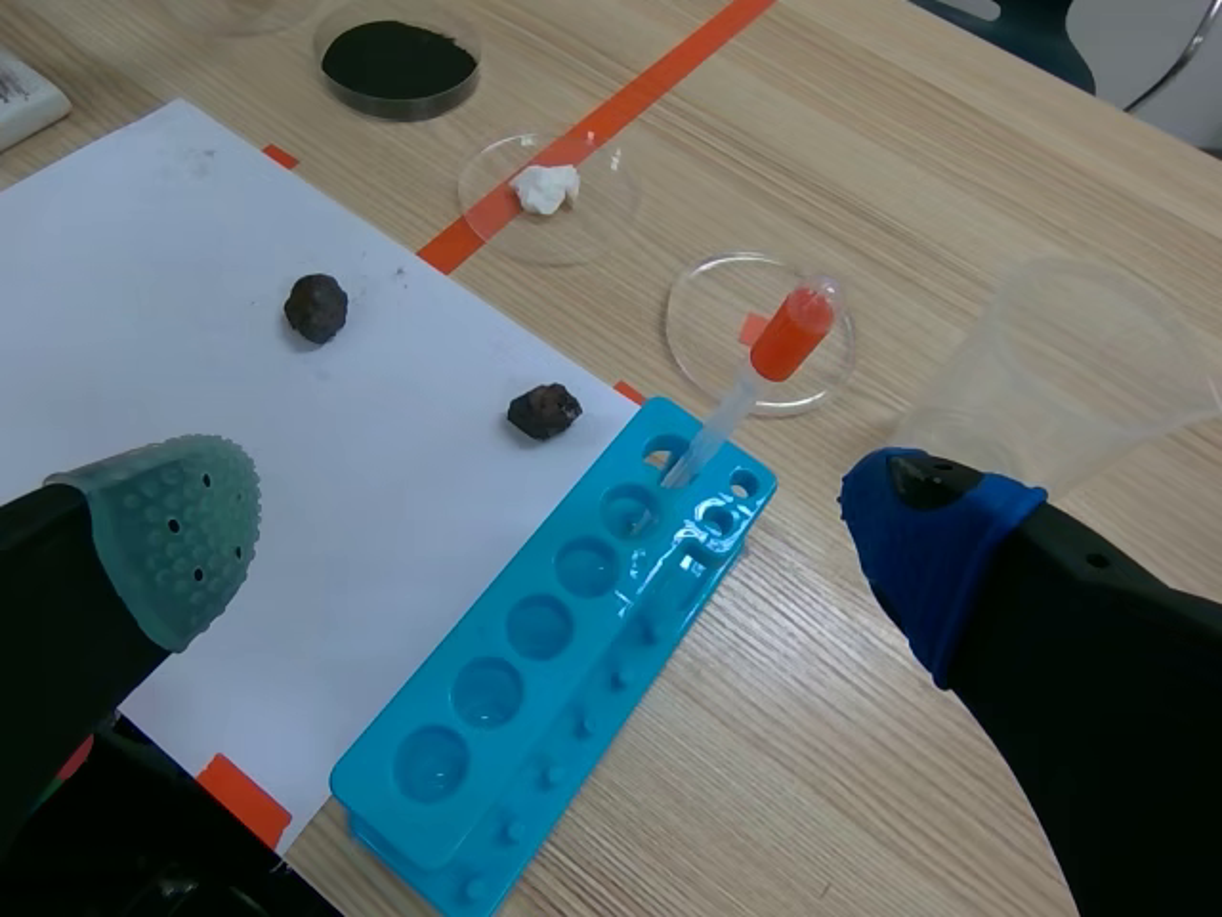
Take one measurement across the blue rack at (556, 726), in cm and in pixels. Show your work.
Physical span ≈ 14.4 cm
Edge pixels: (392, 870), (687, 449)
Span in pixels = √((687 - 392)² + (870 - 449)²) = 514 px
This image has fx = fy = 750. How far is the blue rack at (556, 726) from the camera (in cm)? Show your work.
Depth = focal length · physical span / span in pixels = 750 · 14.4 / 514 = 21.0 cm
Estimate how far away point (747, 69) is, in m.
0.447
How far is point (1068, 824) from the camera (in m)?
0.076
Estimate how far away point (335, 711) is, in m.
0.260
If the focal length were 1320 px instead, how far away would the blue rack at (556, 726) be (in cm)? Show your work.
Depth = focal length · physical span / span in pixels = 1320 · 14.4 / 514 = 37.0 cm
